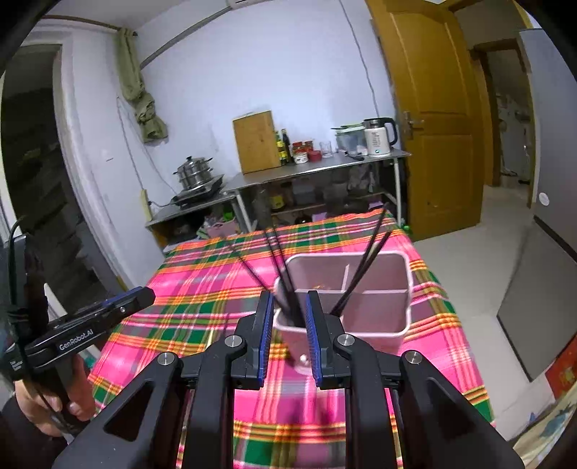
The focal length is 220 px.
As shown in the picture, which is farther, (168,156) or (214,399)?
(168,156)

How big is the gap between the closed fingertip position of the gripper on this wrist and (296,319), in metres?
0.140

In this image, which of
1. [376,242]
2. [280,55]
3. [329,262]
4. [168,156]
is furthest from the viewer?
[168,156]

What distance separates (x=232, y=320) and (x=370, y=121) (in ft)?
4.079

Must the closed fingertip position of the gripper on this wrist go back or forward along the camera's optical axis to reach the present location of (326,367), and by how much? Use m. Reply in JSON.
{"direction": "back", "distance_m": 0.061}

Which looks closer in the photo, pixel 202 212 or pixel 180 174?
pixel 180 174

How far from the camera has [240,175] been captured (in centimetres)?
161.6

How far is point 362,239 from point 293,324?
342 millimetres

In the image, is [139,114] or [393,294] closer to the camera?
[393,294]

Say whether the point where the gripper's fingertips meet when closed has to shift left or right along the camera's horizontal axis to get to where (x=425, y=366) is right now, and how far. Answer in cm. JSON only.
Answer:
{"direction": "right", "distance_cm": 4.8}

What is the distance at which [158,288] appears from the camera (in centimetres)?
55.9

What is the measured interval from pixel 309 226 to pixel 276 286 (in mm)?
422

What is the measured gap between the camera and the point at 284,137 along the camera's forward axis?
4.931 feet

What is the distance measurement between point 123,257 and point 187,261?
0.900m

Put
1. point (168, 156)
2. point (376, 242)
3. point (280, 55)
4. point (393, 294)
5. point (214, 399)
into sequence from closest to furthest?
point (214, 399) < point (393, 294) < point (376, 242) < point (280, 55) < point (168, 156)

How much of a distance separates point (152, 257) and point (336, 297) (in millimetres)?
1572

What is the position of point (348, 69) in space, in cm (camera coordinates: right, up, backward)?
(46.8, 129.0, -124.0)

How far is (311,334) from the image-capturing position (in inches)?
3.57

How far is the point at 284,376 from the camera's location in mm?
276

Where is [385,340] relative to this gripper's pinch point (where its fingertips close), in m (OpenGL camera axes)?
(0.096, -0.059, -0.057)

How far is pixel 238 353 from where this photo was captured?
0.073 metres

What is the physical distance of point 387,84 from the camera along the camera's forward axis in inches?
49.86

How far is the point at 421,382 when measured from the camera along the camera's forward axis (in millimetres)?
51

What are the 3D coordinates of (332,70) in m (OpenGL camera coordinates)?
(0.341, 1.268, -1.260)

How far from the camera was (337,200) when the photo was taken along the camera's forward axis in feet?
5.077

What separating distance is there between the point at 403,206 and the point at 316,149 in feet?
2.532

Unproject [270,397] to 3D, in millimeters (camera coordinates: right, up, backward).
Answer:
(-21, -211, -251)
